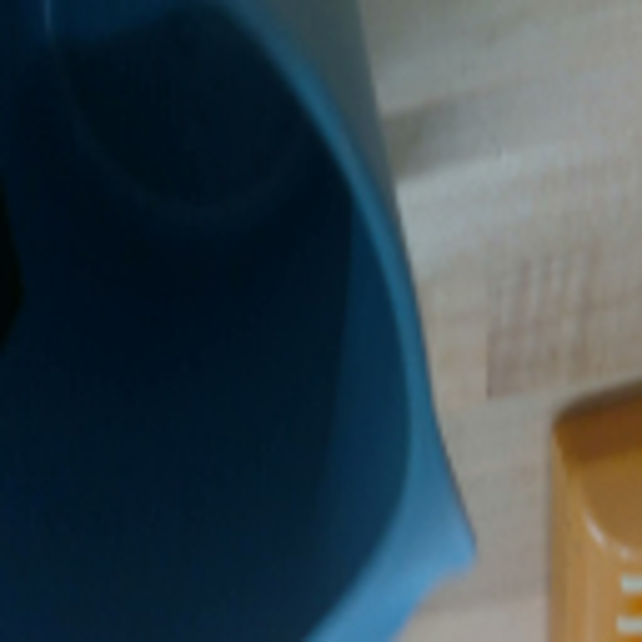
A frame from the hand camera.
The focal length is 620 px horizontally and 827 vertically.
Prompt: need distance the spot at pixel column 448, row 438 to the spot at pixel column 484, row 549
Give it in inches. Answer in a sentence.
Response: I'd say 1.7 inches.

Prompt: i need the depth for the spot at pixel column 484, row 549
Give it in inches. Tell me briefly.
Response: 9.0 inches from the camera.

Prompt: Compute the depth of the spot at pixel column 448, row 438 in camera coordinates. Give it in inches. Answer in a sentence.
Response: The camera is 8.1 inches from the spot at pixel column 448, row 438.

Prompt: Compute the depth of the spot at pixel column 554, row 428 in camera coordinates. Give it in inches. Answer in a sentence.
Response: I'd say 8.0 inches.

